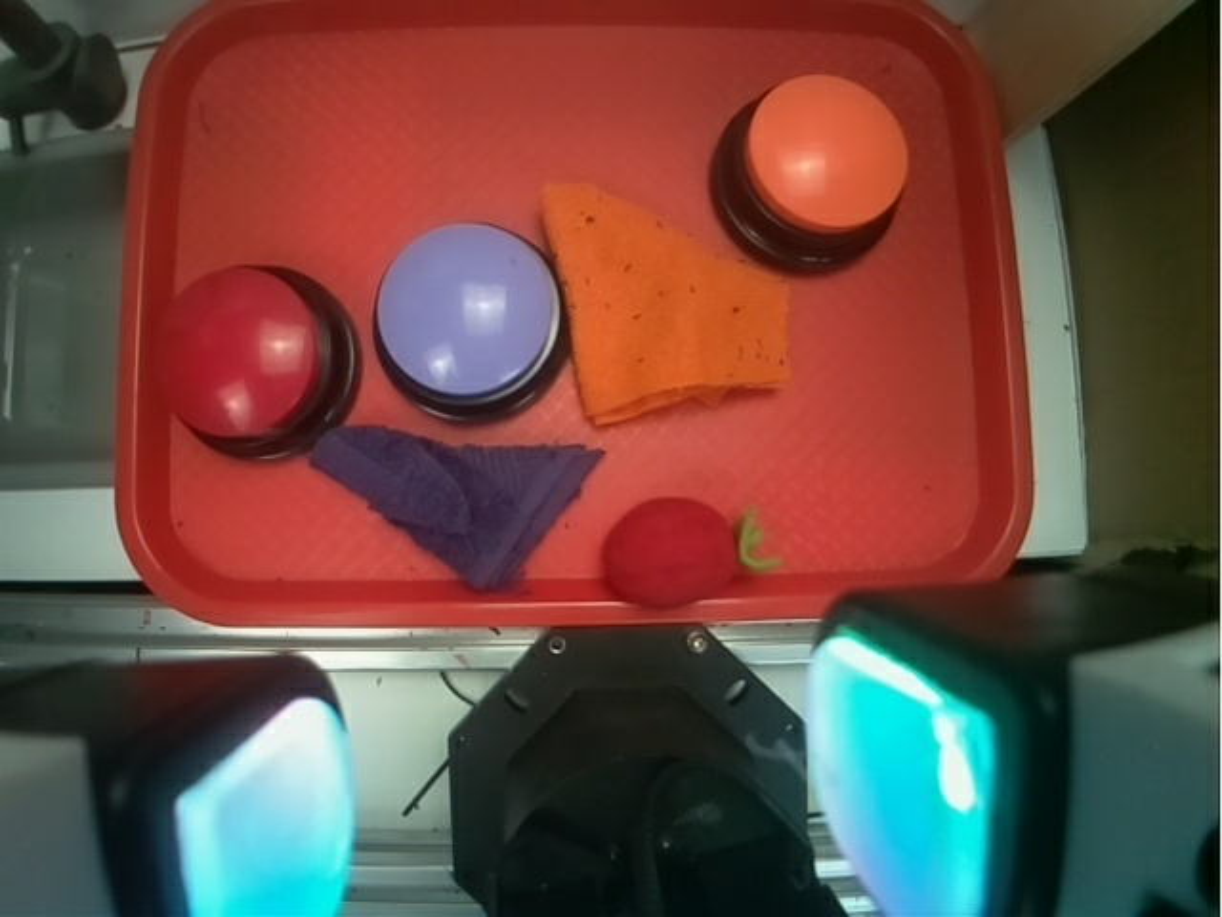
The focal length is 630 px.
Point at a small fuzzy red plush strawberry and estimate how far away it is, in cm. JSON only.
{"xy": [671, 551], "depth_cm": 24.2}
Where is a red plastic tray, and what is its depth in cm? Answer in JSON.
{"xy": [573, 79], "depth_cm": 28.9}
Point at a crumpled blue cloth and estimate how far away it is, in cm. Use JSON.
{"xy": [470, 490], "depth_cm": 26.8}
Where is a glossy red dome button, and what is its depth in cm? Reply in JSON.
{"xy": [243, 358], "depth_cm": 24.8}
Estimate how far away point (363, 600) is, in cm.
26.9
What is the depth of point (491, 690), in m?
0.269
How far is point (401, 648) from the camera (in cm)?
27.7
